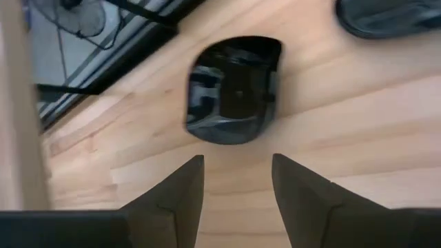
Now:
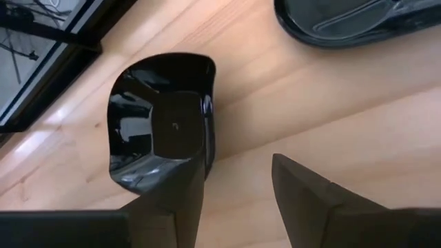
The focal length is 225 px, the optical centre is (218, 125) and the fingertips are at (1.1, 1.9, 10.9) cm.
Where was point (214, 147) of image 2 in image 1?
[273, 109]
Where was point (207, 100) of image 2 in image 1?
[271, 73]
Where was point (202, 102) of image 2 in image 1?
[267, 75]
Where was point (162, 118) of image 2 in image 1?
[229, 86]
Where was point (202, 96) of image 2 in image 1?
[267, 70]
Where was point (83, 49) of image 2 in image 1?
[165, 28]
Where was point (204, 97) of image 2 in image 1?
[269, 71]
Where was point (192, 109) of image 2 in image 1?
[256, 80]
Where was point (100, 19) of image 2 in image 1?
[185, 5]
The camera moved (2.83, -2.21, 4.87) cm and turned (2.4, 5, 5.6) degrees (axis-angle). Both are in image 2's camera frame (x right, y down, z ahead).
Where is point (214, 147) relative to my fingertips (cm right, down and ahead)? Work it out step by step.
Same point in image 1: (273, 109)
Lens distortion: small
With the camera's turn undone = (273, 109) rotated by (-2.4, -5, -5.6) degrees = (251, 114)
Shift in x = 251 - 214 = 37 px
Pixels from centre = 251 - 218 = 33 px
Depth = (focal length × move right - pixels from centre × move ahead) / shift = (225 × 2.83 - 33 × 4.87) / 37 = (636.75 - 160.71) / 37 = 476.04 / 37 = 12.9 cm
Right of the camera = (x - centre x) × depth / focal length = (214 - 218) × 12.9 / 225 = -0.2 cm
Down from the camera = (y - centre y) × depth / focal length = (147 - 125) × 12.9 / 225 = 1.3 cm
From the fingertips = (right, down, depth) - fingertips = (-0.2, 1.3, 12.9) - (1.1, 1.9, 10.9) = (-1.3, -0.6, 2.0) cm
Would closing now pinch that exact spot? no
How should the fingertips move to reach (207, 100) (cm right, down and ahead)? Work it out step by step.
Same point in image 1: (271, 73)
Lens distortion: small
With the camera's turn undone = (271, 73) rotated by (-2.4, -5, -5.6) degrees = (246, 80)
Shift in x = 246 - 207 = 39 px
Pixels from centre = 246 - 218 = 28 px
Depth = (focal length × move right - pixels from centre × move ahead) / shift = (225 × 2.83 - 28 × 4.87) / 39 = (636.75 - 136.36) / 39 = 500.39 / 39 = 12.8 cm
Right of the camera = (x - centre x) × depth / focal length = (207 - 218) × 12.8 / 225 = -0.6 cm
Down from the camera = (y - centre y) × depth / focal length = (100 - 125) × 12.8 / 225 = -1.4 cm
From the fingertips = (right, down, depth) - fingertips = (-0.6, -1.4, 12.8) - (1.1, 1.9, 10.9) = (-1.7, -3.3, 1.9) cm
Would closing now pinch that exact spot? no
